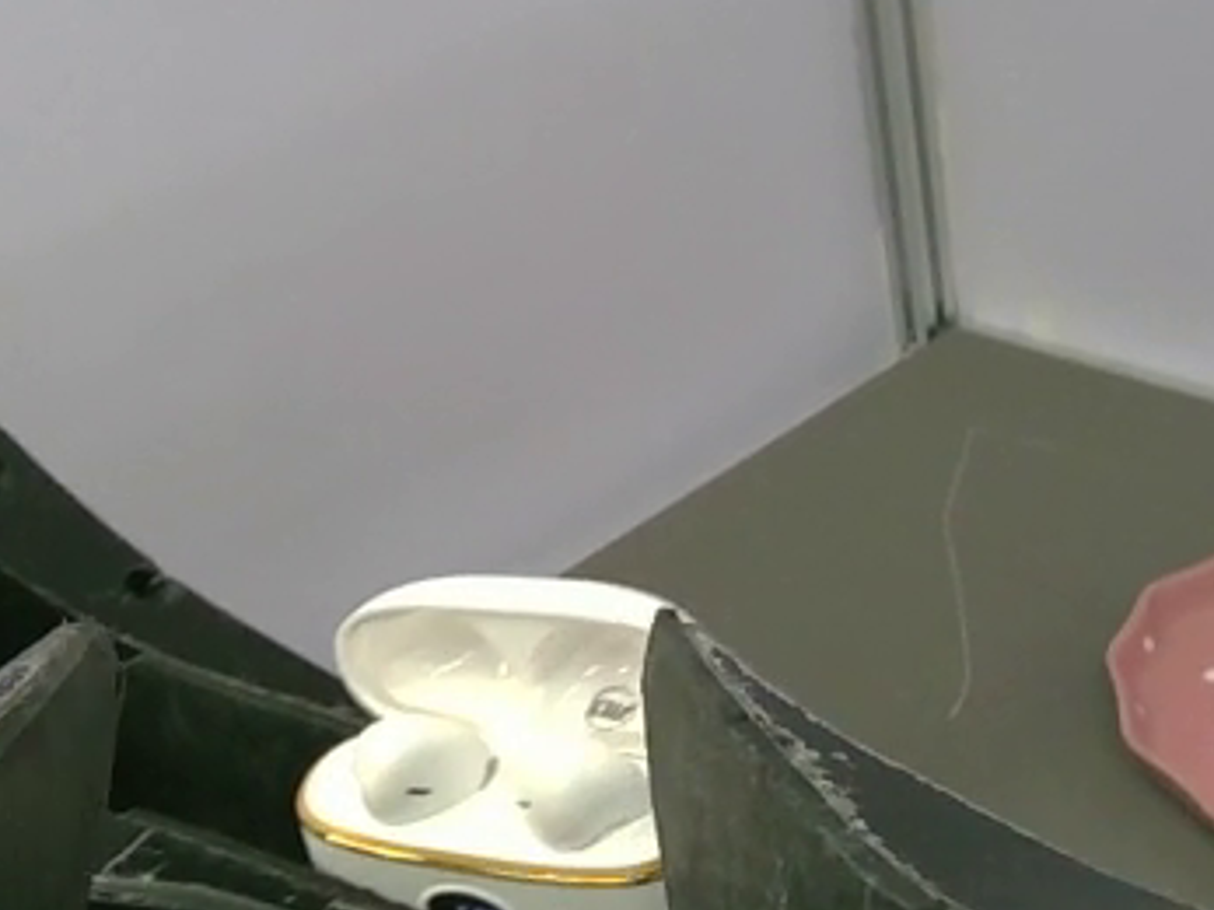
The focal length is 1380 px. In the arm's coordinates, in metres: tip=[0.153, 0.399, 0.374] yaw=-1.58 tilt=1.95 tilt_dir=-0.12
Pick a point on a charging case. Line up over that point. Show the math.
Charging case: at (530, 663)
Going straight down, the gripper lands at: (447, 846)
Error right in the image ≈ 0.014 m
Error up in the image ≈ 0.019 m
Image right, in the arm's axes = (cos(yaw), sin(yaw)) = (cos(-1.58), sin(-1.58)) = (-0.009, -1.000)
Image up, in the arm's axes = (-sin(yaw), cos(yaw)) = (1.000, -0.009)
Move = error right * image right + error up * image up = 0.014 * (-0.009, -1.000) + 0.019 * (1.000, -0.009) = (0.019, -0.014) m
Goal = tip + move = (0.153, 0.399) + (0.019, -0.014) = (0.172, 0.385) m
Distance to move = sqrt(0.019^2 + (-0.014)^2) = 0.024 m
Lined up already (within 0.02 m)? 0.024 >= 0.02, so no
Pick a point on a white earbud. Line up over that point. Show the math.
White earbud: at (421, 768)
Going straight down, the gripper lands at: (447, 846)
Error right in the image ≈ -0.002 m
Error up in the image ≈ 0.011 m
Image right, in the arm's axes = (cos(yaw), sin(yaw)) = (cos(-1.58), sin(-1.58)) = (-0.009, -1.000)
Image up, in the arm's axes = (-sin(yaw), cos(yaw)) = (1.000, -0.009)
Move = error right * image right + error up * image up = -0.002 * (-0.009, -1.000) + 0.011 * (1.000, -0.009) = (0.011, 0.002) m
Goal = tip + move = (0.153, 0.399) + (0.011, 0.002) = (0.164, 0.401) m
Distance to move = sqrt(0.011^2 + 0.002^2) = 0.011 m
Lined up already (within 0.02 m)? 0.011 < 0.02, so yes
